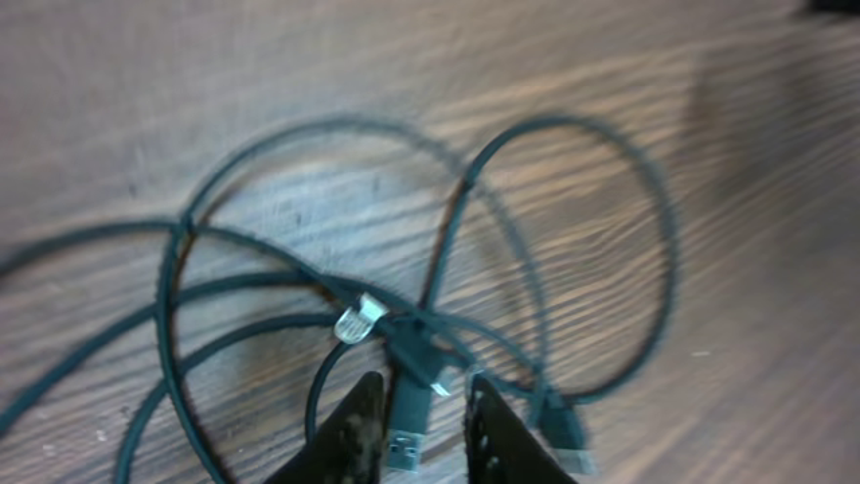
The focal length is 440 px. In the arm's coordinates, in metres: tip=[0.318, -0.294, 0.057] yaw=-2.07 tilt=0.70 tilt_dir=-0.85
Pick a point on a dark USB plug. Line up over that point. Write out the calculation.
Dark USB plug: pixel (402, 433)
Where the gripper would land: (378, 371)
Offset right in the picture: about 0.007 m
Offset up in the picture: about -0.019 m
Picture right, in the arm's axes = (cos(yaw), sin(yaw)) = (cos(-2.07), sin(-2.07)) = (-0.479, -0.878)
Picture up, in the arm's axes = (-sin(yaw), cos(yaw)) = (0.878, -0.479)
Move = offset right * picture right + offset up * picture up = 0.007 * (-0.479, -0.878) + (-0.019) * (0.878, -0.479) = (-0.020, 0.003) m
Goal = tip + move = (0.318, -0.294) + (-0.020, 0.003) = (0.298, -0.291) m
Distance to move = sqrt((-0.020)^2 + 0.003^2) = 0.02022 m
Already lined up (within 0.02 m)? 0.02022 >= 0.02, so no
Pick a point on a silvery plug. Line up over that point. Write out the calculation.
Silvery plug: pixel (358, 323)
Where the gripper would land: (378, 371)
Offset right in the picture: about -0.010 m
Offset up in the picture: about 0.016 m
Picture right, in the arm's axes = (cos(yaw), sin(yaw)) = (cos(-2.07), sin(-2.07)) = (-0.479, -0.878)
Picture up, in the arm's axes = (-sin(yaw), cos(yaw)) = (0.878, -0.479)
Move = offset right * picture right + offset up * picture up = -0.010 * (-0.479, -0.878) + 0.016 * (0.878, -0.479) = (0.019, 0.001) m
Goal = tip + move = (0.318, -0.294) + (0.019, 0.001) = (0.337, -0.293) m
Distance to move = sqrt(0.019^2 + 0.001^2) = 0.019 m
Already lined up (within 0.02 m)? 0.019 < 0.02, so yes
